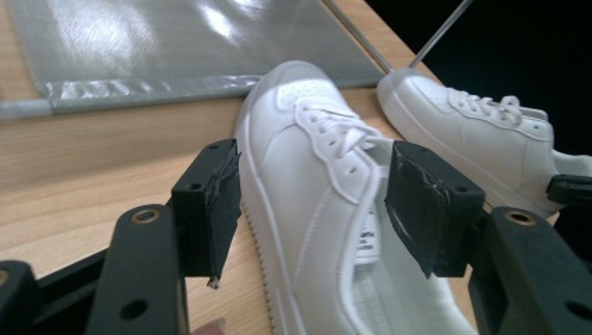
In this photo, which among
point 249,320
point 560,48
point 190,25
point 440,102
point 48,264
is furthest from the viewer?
point 560,48

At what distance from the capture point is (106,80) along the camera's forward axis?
0.768ft

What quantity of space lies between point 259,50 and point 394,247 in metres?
0.268

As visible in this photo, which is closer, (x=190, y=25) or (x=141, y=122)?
(x=141, y=122)

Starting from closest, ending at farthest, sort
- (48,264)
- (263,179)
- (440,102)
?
1. (48,264)
2. (263,179)
3. (440,102)

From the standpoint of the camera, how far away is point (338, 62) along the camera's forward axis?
43.2 cm

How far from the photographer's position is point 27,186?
173mm

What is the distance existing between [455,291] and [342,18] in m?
0.462

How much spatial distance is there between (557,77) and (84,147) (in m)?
0.903

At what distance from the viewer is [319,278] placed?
0.489 feet

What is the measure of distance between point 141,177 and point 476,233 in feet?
0.657

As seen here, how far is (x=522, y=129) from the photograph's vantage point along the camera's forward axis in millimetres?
338

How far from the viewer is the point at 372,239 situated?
196 mm

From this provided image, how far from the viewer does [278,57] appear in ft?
1.201

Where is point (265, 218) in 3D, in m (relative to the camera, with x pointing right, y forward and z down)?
(-0.019, 0.200, 0.034)

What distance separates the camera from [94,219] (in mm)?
179

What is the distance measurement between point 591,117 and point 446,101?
560mm

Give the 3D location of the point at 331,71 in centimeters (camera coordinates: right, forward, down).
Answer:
(5.0, 40.6, -12.8)

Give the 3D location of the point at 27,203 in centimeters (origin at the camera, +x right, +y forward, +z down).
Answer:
(-15.0, 16.8, 2.0)

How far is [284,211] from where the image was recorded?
18.7 cm

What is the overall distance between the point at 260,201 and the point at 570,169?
36.6 cm

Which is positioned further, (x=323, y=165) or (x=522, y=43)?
(x=522, y=43)

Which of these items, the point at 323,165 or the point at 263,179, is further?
the point at 263,179
